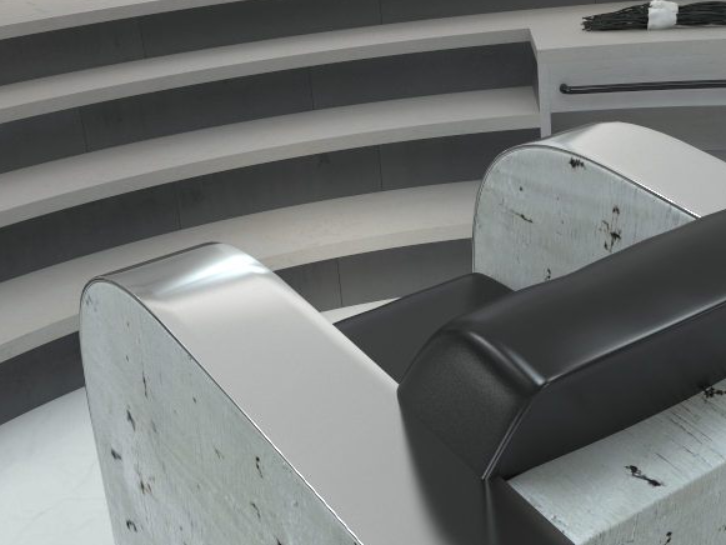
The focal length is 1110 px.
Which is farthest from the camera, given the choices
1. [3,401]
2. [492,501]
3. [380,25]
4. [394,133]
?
[380,25]

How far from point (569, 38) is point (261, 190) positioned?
0.94 meters

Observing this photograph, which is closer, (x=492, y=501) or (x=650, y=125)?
(x=492, y=501)

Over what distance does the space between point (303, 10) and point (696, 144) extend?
129cm

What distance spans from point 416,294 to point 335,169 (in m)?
1.38

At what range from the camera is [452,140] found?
3.03 m

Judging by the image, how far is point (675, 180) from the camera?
1465mm

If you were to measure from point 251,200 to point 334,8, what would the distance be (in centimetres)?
90

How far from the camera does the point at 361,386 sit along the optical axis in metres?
1.07

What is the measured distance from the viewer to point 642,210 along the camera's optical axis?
146 centimetres

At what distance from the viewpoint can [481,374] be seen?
0.94 metres

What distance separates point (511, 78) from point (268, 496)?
2.46 metres

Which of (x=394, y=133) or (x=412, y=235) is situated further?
(x=394, y=133)

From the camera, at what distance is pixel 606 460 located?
1.02 m

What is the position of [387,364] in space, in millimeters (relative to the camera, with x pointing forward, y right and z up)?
(1508, 33, -124)

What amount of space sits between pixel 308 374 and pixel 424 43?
91.9 inches

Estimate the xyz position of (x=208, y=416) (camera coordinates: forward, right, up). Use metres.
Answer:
(1.11, -0.16, -0.14)

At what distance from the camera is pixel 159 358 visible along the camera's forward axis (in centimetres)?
118

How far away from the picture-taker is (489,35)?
10.7 ft

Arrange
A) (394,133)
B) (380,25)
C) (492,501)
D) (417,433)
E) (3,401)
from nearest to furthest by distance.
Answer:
1. (492,501)
2. (417,433)
3. (3,401)
4. (394,133)
5. (380,25)

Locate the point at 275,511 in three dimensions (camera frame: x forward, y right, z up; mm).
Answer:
(1035, -81, -221)

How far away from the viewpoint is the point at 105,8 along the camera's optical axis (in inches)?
131

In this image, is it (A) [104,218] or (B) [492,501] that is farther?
(A) [104,218]
